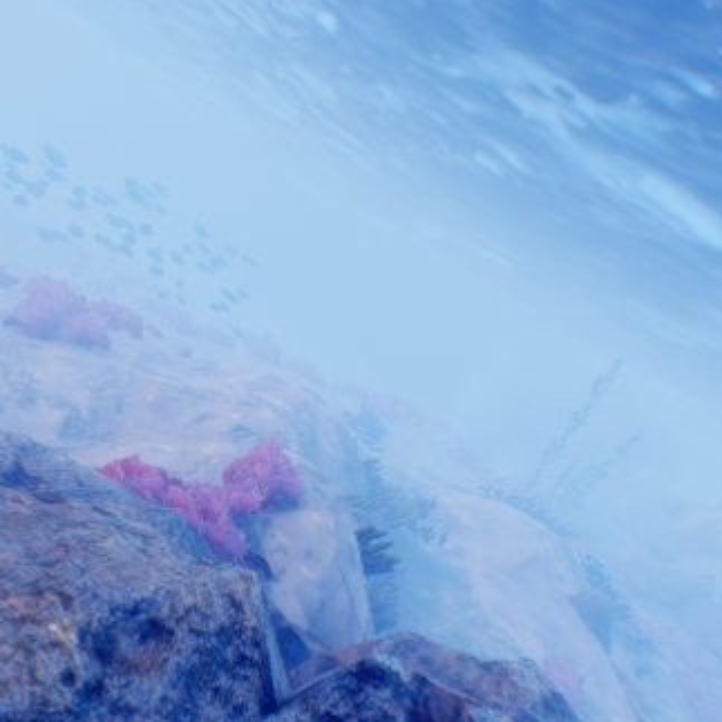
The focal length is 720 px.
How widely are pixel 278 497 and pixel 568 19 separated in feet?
37.1

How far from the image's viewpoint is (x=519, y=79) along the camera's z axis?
66.4 ft

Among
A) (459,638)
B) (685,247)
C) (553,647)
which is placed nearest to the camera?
(459,638)

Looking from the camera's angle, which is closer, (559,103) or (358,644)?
(358,644)

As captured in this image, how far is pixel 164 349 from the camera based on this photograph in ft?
72.6

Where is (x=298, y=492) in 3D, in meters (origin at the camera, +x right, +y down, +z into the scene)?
(-0.99, 2.05, 10.80)

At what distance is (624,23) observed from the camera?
1510cm

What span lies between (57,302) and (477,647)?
14537mm

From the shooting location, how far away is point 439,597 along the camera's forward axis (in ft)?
61.8

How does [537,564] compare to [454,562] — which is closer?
[454,562]

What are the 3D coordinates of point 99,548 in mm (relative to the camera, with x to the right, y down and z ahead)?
(-2113, 1515, 5365)

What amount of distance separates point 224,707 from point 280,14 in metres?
26.4

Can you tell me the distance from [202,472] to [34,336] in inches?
302

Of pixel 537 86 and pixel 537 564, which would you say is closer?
pixel 537 86

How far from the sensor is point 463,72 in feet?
72.1

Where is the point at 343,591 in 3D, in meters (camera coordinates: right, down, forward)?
(-0.28, 3.29, 9.90)

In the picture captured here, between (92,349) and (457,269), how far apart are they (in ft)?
178

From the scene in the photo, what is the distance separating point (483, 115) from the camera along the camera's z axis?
24.4 m

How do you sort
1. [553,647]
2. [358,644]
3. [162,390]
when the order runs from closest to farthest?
[358,644], [162,390], [553,647]

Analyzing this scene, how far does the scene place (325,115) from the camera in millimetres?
38382

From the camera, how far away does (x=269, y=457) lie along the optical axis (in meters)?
11.0

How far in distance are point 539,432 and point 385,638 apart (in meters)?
49.3

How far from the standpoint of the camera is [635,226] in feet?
86.4
